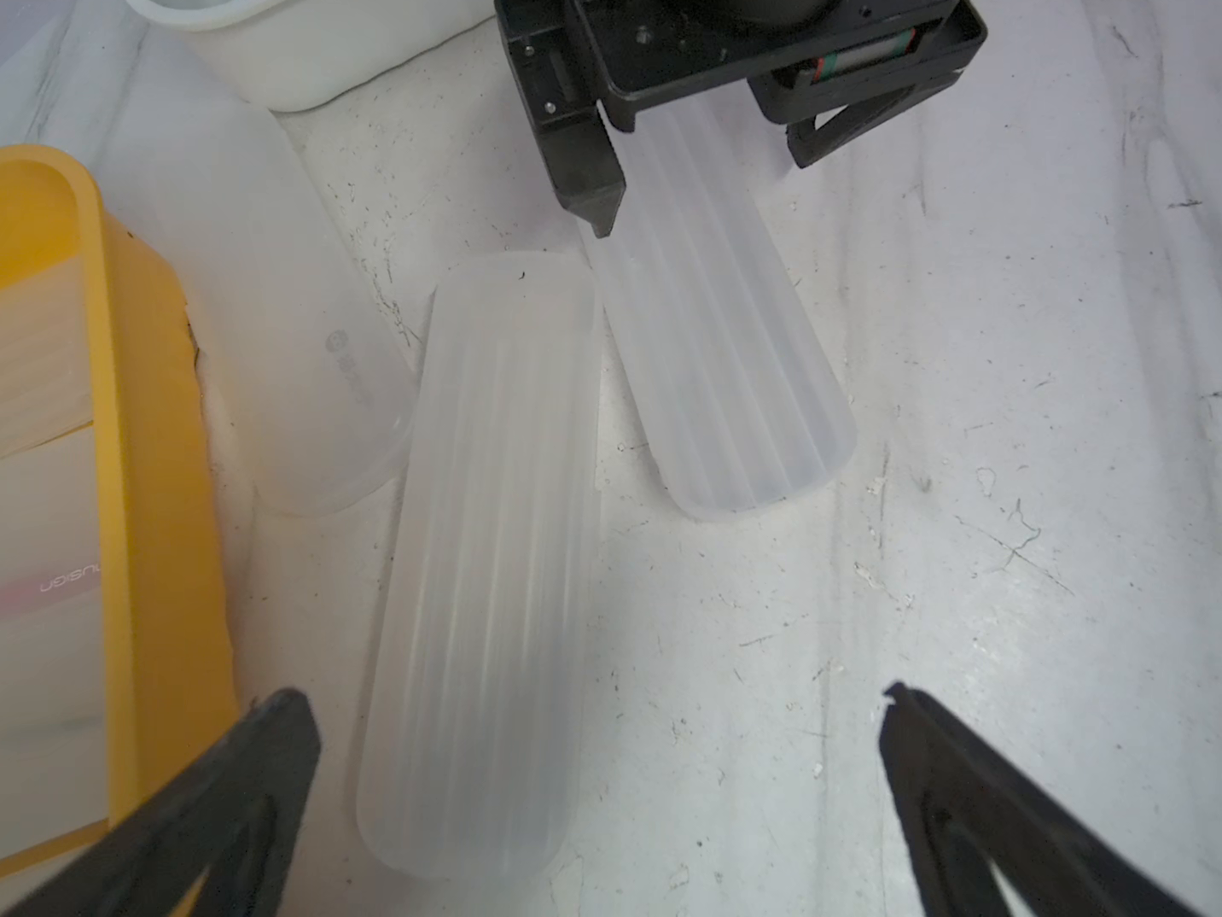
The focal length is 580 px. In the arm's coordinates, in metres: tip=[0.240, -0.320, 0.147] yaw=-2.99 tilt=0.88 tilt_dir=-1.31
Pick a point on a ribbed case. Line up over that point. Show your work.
Ribbed case: at (493, 567)
Spot straight below the gripper: (653, 686)
Offset right in the picture ≈ -0.063 m
Offset up in the picture ≈ 0.041 m
Picture right, in the arm's axes = (cos(yaw), sin(yaw)) = (cos(-2.99), sin(-2.99)) = (-0.989, -0.151)
Picture up, in the arm's axes = (-sin(yaw), cos(yaw)) = (0.151, -0.989)
Move = offset right × picture right + offset up × picture up = -0.063 × (-0.989, -0.151) + 0.041 × (0.151, -0.989) = (0.068, -0.031) m
New position = tip + move = (0.240, -0.320) + (0.068, -0.031) = (0.308, -0.351) m
Length of the move = √(0.068² + (-0.031)²) = 0.075 m
Already lined up (within 0.02 m)? 0.075 ≥ 0.02, so no
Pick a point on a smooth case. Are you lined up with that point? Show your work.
Smooth case: at (281, 318)
Spot straight below the gripper: (653, 686)
Offset right in the picture ≈ -0.174 m
Offset up in the picture ≈ 0.152 m
Picture right, in the arm's axes = (cos(yaw), sin(yaw)) = (cos(-2.99), sin(-2.99)) = (-0.989, -0.151)
Picture up, in the arm's axes = (-sin(yaw), cos(yaw)) = (0.151, -0.989)
Move = offset right × picture right + offset up × picture up = -0.174 × (-0.989, -0.151) + 0.152 × (0.151, -0.989) = (0.195, -0.124) m
New position = tip + move = (0.240, -0.320) + (0.195, -0.124) = (0.435, -0.444) m
Length of the move = √(0.195² + (-0.124)²) = 0.231 m
Lined up (within 0.02 m)? 0.231 ≥ 0.02, so no
